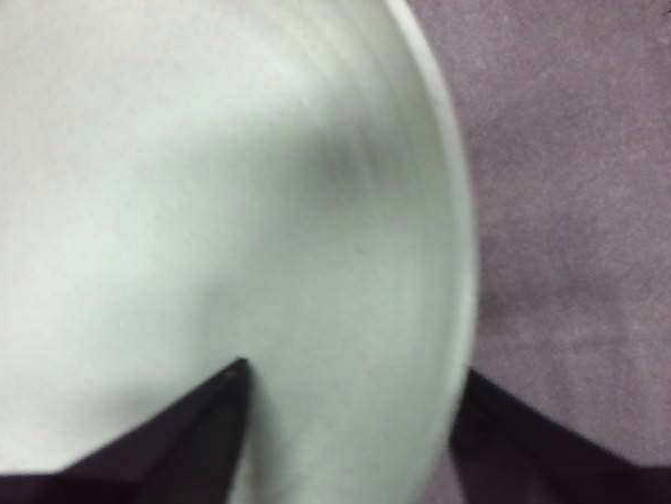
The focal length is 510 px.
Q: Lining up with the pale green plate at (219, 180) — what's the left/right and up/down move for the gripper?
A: left 3.2 cm, then up 4.7 cm
